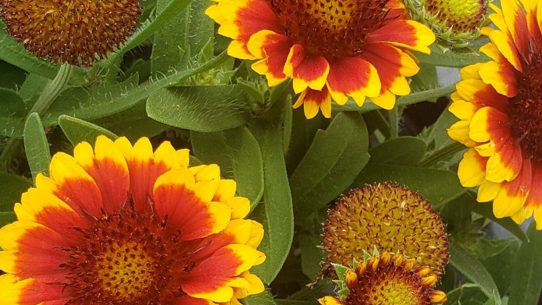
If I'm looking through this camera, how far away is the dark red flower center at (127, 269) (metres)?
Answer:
0.251 m.
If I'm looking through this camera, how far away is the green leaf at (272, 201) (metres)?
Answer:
0.289 m.
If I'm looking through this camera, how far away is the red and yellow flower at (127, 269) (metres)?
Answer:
0.251 m.
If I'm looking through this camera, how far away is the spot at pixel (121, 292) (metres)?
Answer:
0.249 m.
